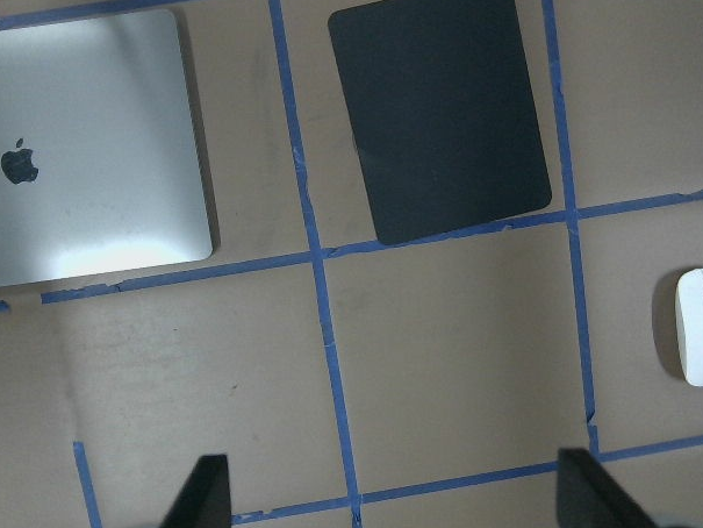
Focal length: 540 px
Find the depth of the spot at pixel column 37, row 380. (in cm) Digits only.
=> 48.2
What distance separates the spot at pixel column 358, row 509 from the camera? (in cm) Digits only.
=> 51.7
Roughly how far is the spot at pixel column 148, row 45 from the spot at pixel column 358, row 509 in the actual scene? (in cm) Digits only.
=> 46.0
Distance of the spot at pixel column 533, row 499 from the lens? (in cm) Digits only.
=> 52.7
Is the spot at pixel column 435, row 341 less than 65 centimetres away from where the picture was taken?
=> Yes
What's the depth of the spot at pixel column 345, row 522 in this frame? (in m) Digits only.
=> 0.518
